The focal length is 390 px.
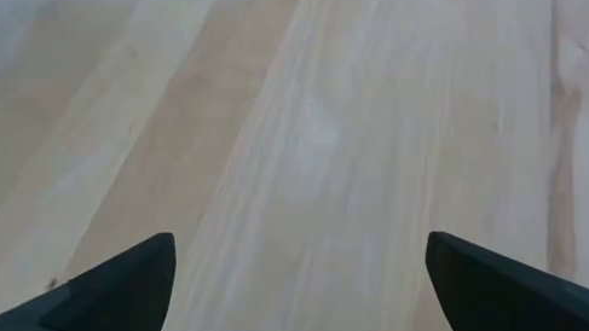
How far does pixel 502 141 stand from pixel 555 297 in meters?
0.134

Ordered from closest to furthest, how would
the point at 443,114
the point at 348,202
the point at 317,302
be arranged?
the point at 317,302 → the point at 348,202 → the point at 443,114

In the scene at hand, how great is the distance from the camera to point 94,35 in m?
0.223

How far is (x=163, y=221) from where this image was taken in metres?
0.166

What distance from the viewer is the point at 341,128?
0.191 m

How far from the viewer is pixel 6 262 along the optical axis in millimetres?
155

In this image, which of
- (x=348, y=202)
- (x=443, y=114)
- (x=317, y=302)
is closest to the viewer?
(x=317, y=302)

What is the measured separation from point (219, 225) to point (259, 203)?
20 mm

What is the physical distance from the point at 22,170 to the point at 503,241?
0.714 ft

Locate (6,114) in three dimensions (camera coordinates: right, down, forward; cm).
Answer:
(-15.0, -2.7, 19.4)

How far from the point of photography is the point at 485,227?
0.547ft

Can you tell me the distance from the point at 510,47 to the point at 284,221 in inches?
6.14

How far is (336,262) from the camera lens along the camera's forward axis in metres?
0.158

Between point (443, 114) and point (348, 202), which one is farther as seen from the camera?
point (443, 114)

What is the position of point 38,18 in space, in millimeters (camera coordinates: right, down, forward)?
(-156, -89, 230)

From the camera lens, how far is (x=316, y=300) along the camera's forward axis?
5.93 inches

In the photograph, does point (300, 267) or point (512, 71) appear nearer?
point (300, 267)

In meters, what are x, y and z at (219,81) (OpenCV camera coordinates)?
(-0.040, -0.044, 0.205)

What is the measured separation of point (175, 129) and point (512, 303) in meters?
0.158

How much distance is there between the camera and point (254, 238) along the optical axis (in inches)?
6.41

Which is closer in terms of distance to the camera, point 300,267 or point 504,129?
point 300,267

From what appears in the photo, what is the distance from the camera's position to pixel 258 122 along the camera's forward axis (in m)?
0.192

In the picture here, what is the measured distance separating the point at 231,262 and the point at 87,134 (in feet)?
0.327
